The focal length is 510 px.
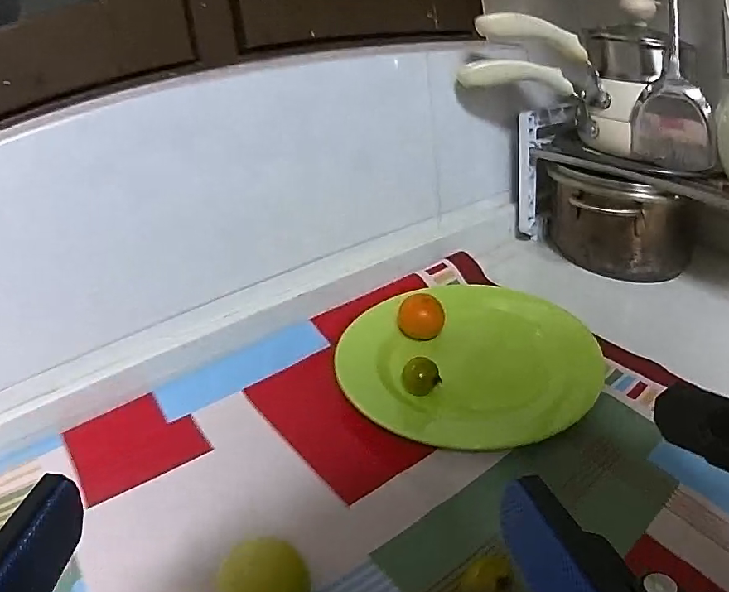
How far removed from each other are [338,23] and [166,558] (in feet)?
1.670

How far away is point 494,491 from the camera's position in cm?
29.9

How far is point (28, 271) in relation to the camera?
318mm

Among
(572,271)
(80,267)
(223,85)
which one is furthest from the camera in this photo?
(572,271)

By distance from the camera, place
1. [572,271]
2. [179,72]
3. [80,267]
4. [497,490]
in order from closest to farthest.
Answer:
[497,490] → [80,267] → [179,72] → [572,271]

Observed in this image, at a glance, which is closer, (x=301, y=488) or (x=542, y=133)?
(x=301, y=488)

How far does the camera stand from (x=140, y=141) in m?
0.344

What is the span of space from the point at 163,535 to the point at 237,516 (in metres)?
0.050

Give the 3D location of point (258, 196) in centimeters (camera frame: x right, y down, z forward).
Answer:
(-8.9, -8.6, 42.4)

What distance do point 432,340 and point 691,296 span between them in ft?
1.040

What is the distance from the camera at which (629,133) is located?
0.474m

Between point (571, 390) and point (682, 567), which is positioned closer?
point (682, 567)

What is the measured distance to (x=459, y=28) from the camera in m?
0.588

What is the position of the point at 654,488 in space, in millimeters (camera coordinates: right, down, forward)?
(197, 120, 281)

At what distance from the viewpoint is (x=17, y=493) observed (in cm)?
29.8

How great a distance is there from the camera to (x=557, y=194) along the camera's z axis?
0.565m

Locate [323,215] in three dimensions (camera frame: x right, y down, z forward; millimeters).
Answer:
(-37, -75, 473)

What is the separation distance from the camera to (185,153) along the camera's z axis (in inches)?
14.56

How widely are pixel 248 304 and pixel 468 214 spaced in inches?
11.54

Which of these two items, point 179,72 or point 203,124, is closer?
point 203,124

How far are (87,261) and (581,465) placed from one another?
1.270ft

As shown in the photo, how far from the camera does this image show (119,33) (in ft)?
1.177

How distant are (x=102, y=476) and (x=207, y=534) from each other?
10.6 cm
